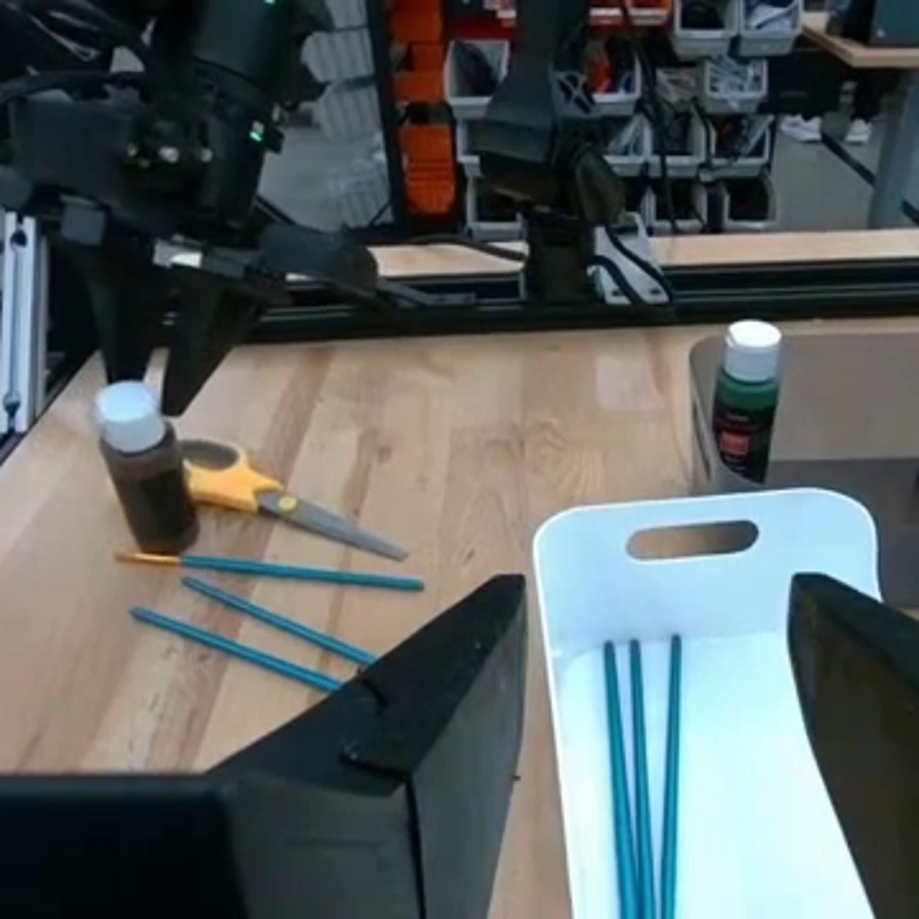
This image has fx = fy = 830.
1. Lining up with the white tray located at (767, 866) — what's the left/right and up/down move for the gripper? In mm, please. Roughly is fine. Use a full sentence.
The in-plane displacement between the gripper axis and the white tray located at (767, 866) amounts to 59 mm to the right and 187 mm down.
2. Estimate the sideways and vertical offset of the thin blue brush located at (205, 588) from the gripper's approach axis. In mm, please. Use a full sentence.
The alignment correction needed for the thin blue brush located at (205, 588) in the gripper's frame is 198 mm to the left and 150 mm down.
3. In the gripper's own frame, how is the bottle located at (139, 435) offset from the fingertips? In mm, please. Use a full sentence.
In the end effector's frame, the offset from the fingertips to the bottle located at (139, 435) is 220 mm to the left, 70 mm down and 276 mm forward.
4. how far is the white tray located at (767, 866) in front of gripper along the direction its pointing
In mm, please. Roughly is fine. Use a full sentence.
The approach-axis offset between the TCP and the white tray located at (767, 866) is 132 mm.
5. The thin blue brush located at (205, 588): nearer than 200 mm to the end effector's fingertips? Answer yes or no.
No.
